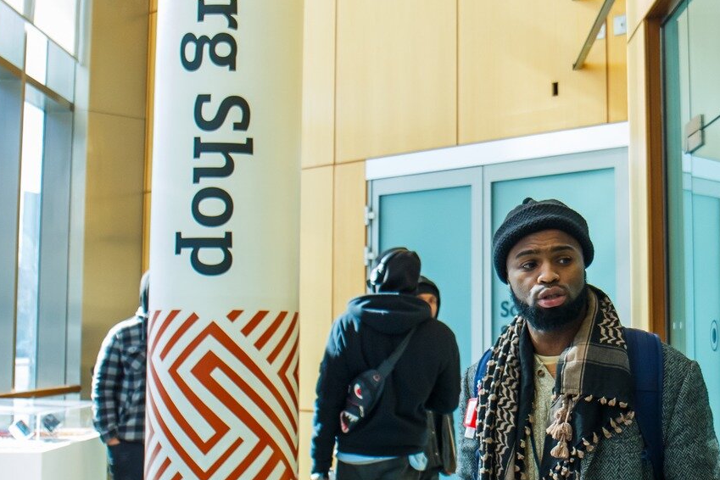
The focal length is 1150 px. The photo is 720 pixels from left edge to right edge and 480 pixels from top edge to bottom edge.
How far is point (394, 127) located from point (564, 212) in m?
5.87

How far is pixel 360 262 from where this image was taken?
8.30 meters

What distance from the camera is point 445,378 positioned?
16.0ft

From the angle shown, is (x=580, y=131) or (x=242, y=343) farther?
(x=580, y=131)

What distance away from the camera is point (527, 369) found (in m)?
2.28

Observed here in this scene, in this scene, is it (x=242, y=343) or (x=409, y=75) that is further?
(x=409, y=75)

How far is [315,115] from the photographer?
8706 millimetres

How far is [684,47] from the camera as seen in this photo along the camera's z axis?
398 cm

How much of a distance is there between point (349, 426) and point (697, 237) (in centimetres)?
172

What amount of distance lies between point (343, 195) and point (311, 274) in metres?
0.64

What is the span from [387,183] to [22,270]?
144 inches

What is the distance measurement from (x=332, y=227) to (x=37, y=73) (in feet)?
10.1

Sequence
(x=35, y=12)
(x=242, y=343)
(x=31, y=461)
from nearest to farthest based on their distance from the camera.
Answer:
(x=242, y=343) → (x=31, y=461) → (x=35, y=12)

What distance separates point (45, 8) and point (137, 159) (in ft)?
5.22

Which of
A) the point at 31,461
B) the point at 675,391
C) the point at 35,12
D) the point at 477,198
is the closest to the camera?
the point at 675,391

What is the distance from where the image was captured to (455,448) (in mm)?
5463

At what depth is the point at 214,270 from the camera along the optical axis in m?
4.55

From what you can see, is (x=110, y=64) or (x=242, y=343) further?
(x=110, y=64)

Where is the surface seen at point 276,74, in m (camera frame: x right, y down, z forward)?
(-0.32, -0.66, 4.67)

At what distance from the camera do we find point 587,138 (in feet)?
22.2

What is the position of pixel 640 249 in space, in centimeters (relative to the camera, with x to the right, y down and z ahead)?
(108, 4, 433)

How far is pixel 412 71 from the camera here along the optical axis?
26.4ft

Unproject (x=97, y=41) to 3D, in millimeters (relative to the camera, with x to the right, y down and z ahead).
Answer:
(-2234, -1727, 10419)
